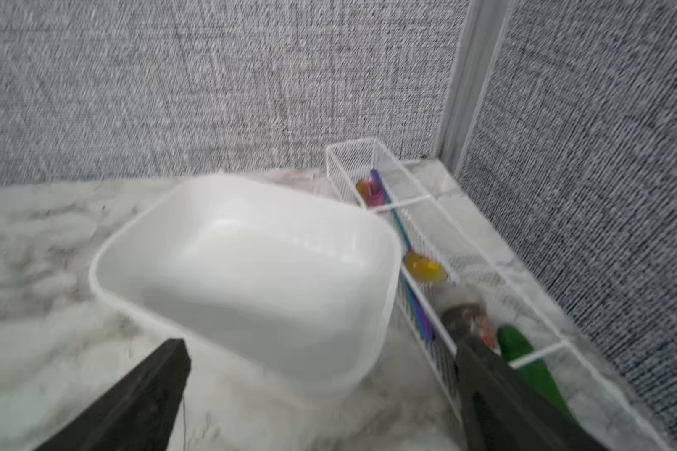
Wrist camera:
The gripper needs to line up with the white storage box @ column 254, row 268; what side-to-side move does that take? Use centimetres.
7.6 cm to the left
Would moving the gripper 8 cm in its pointing direction leave it still before the white storage box @ column 254, row 268? Write 1 for yes and 0 for no.
1
